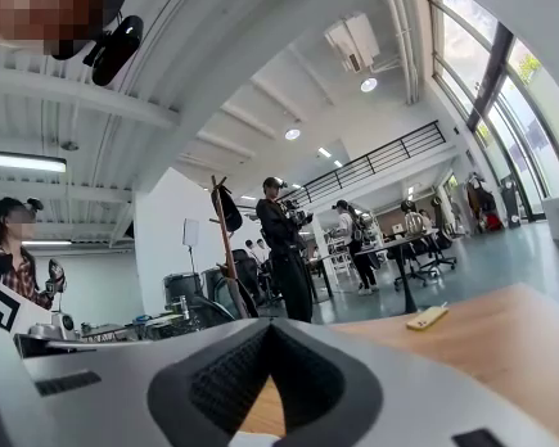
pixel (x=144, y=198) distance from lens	2.77 meters
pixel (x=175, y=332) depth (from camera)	1.24 meters
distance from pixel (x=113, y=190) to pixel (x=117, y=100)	1.94 meters
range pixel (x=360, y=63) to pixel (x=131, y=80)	4.88 meters
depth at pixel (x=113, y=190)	2.61 meters
